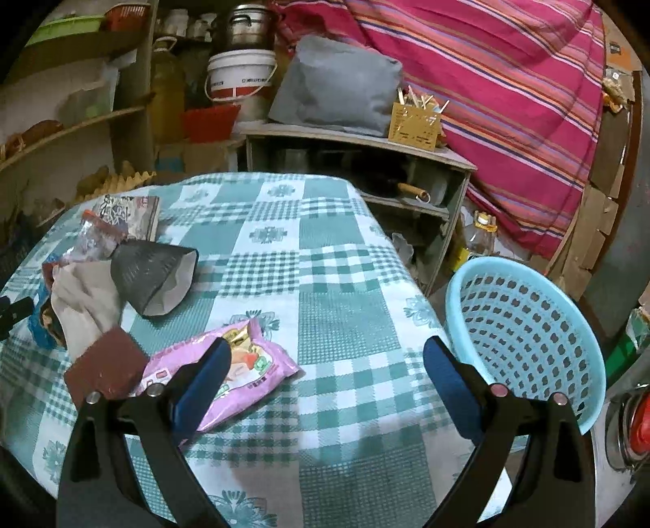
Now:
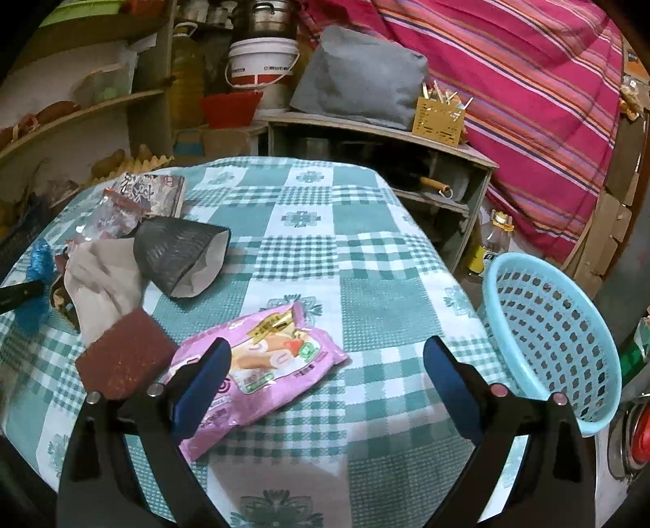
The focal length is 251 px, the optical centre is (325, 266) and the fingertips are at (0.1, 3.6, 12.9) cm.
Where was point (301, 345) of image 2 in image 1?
[256, 359]
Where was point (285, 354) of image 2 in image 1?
[241, 367]
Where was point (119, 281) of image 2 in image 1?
[99, 301]
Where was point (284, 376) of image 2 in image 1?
[239, 388]
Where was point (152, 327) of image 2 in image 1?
[128, 343]
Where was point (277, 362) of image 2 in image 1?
[233, 375]
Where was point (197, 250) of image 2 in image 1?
[164, 272]
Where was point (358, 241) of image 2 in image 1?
[321, 255]
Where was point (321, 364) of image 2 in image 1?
[273, 377]
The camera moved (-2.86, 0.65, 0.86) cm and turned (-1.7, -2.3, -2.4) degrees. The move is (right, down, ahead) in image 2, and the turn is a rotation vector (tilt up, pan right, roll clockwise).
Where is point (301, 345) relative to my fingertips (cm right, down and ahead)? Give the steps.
In image 1: (256, 359)
Lens distortion: too large to triangulate
Depth ≈ 15.9 cm
Right of the camera ≈ -1.6 cm
Down from the camera ≈ 5.2 cm
From the fingertips = (right, down, depth) - fingertips = (-1.6, 5.2, 15.9) - (0.1, 3.6, 12.9) = (-1.7, 1.6, 3.0) cm
Between the fingers? no
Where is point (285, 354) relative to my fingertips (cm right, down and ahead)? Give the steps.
In image 1: (241, 367)
Lens distortion: too large to triangulate
Depth ≈ 15.2 cm
Right of the camera ≈ -2.6 cm
Down from the camera ≈ 5.6 cm
From the fingertips = (right, down, depth) - fingertips = (-2.6, 5.6, 15.2) - (0.1, 3.6, 12.9) = (-2.7, 2.0, 2.3) cm
Between the fingers? no
